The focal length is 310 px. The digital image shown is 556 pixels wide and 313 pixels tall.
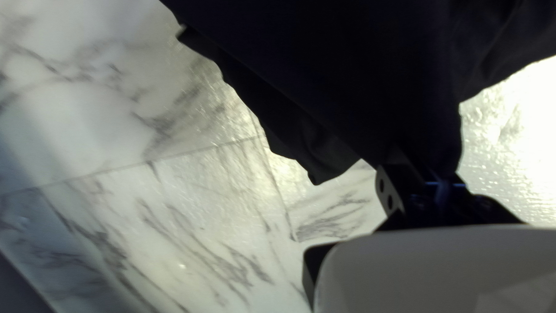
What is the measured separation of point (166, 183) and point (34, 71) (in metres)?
0.17

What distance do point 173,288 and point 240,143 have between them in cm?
26.2

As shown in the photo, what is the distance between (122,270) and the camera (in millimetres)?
442

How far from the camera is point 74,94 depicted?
31.4 centimetres

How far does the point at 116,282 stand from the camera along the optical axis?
1.510 feet

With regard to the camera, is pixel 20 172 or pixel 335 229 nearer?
pixel 335 229

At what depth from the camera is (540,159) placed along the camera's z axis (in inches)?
10.12

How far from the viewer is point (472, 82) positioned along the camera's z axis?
8.64 inches

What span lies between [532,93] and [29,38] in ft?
1.43

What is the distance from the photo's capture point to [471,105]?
0.25 metres

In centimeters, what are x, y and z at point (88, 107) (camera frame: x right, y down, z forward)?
(-19.5, -5.8, 31.9)

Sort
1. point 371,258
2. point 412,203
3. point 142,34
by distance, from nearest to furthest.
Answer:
1. point 371,258
2. point 412,203
3. point 142,34

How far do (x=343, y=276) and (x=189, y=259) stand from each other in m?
0.37

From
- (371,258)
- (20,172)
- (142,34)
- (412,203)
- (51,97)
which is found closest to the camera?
(371,258)

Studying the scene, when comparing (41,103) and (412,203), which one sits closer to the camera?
(412,203)

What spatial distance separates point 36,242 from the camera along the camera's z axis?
1.471 ft

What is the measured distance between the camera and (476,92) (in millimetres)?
231

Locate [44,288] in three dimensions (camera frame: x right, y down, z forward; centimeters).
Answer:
(-38.0, 20.1, 50.5)

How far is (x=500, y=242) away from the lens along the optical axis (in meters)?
0.07

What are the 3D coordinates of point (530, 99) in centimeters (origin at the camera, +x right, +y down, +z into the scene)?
(19.1, -4.9, 23.7)

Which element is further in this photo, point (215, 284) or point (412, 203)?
point (215, 284)

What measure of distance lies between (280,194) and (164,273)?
0.22 meters

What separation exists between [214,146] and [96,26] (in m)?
0.15
